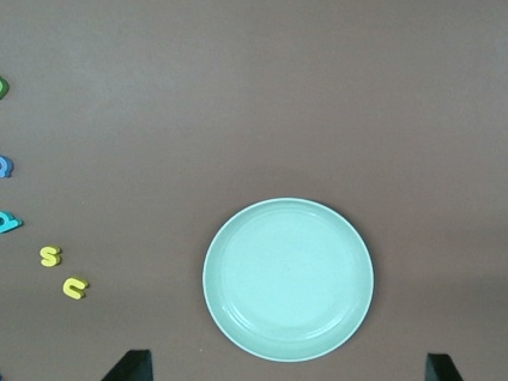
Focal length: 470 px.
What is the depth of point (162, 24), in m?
0.527
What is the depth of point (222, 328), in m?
0.550
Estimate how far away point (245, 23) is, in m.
0.525
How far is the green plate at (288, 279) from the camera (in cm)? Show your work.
Real span ≈ 20.1 cm
Edge pixels: (203, 280), (374, 280)
Apparent span = 374 − 203 = 171 px
Distance from the camera = focal length × real span / apparent span = 470 × 20.1 / 171 = 55.2 cm
